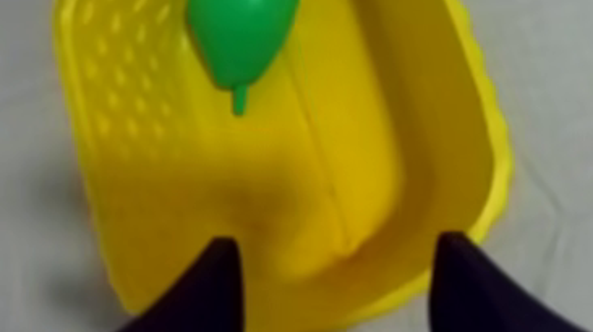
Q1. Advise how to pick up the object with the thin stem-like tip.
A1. Grip its rounded body gently, not the tip.

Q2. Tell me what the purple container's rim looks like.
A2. The container is yellow; its rim is wavy.

Q3. Which one's further back, the point at (x=242, y=8) or the surface at (x=135, y=245)?
A3. point at (x=242, y=8)

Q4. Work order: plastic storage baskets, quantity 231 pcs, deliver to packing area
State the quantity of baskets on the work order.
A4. 231 pcs

Q5. Okay, how far behind the surface at (x=138, y=33) does the surface at (x=39, y=187) sit in cm? Just the number.
A5. 6.0

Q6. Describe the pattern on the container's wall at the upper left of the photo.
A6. Rows of small, pale spots

Q7. what is distance of the surface at (x=501, y=217) to the camera
In cm, please. Just the number.
A7. 36.1

